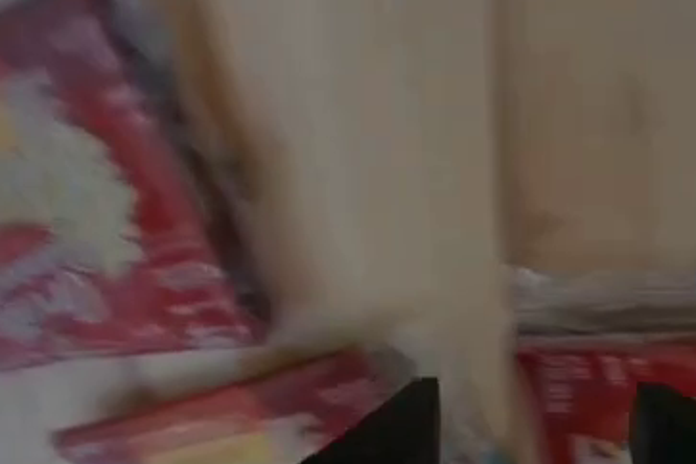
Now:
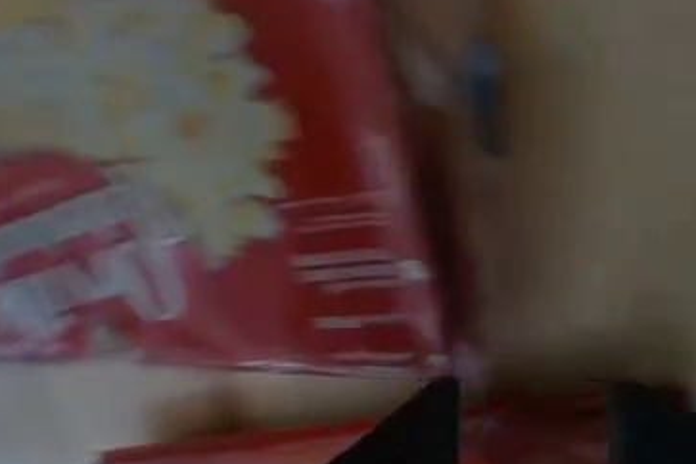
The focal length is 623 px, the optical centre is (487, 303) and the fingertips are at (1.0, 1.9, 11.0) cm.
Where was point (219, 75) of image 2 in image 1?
[97, 171]
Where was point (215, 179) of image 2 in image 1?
[105, 229]
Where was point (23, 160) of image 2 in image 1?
[4, 228]
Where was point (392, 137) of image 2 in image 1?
[192, 196]
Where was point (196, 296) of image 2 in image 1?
[108, 303]
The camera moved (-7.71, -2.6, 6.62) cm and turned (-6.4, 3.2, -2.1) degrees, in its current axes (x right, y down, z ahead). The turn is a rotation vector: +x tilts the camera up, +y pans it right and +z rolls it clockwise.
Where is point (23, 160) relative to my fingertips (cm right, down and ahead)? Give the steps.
Same point in image 1: (4, 228)
Lens distortion: too large to triangulate
Estimated depth: about 10.5 cm
Right of the camera = (x - centre x) * depth / focal length = (23 - 487) * 10.5 / 623 = -7.8 cm
Down from the camera = (y - centre y) * depth / focal length = (160 - 303) * 10.5 / 623 = -2.4 cm
Offset = (right, down, depth) - fingertips = (-7.8, -2.4, 10.5) - (1.0, 1.9, 11.0) = (-8.8, -4.3, -0.5) cm
If I closed now, would that point be between the fingertips? no
